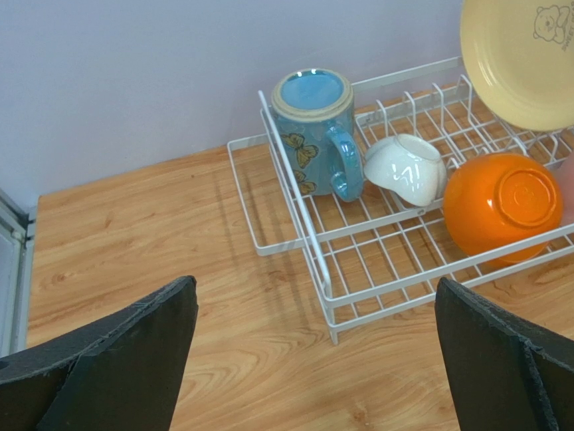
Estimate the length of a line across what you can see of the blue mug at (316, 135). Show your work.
Physical span: about 13.6 cm
Edge pixels: (308, 69), (324, 194)
Span in pixels = sqrt((324 - 308)^2 + (194 - 69)^2) = 126 px
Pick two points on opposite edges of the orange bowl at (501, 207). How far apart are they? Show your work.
Physical span: about 8.8 cm
Edge pixels: (485, 155), (514, 242)
Span in pixels = sqrt((514 - 485)^2 + (242 - 155)^2) = 92 px
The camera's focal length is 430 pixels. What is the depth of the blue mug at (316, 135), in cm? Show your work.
Distance = focal length * physical span / span in pixels = 430 * 13.6 / 126 = 46.4 cm
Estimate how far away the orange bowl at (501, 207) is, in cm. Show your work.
Distance = focal length * physical span / span in pixels = 430 * 8.8 / 92 = 41.1 cm
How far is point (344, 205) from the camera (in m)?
0.542
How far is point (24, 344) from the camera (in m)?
0.485
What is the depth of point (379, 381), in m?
0.423
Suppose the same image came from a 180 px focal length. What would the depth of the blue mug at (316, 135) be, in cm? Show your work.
Distance = focal length * physical span / span in pixels = 180 * 13.6 / 126 = 19.4 cm
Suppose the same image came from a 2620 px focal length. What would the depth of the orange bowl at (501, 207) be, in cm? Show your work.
Distance = focal length * physical span / span in pixels = 2620 * 8.8 / 92 = 250.6 cm
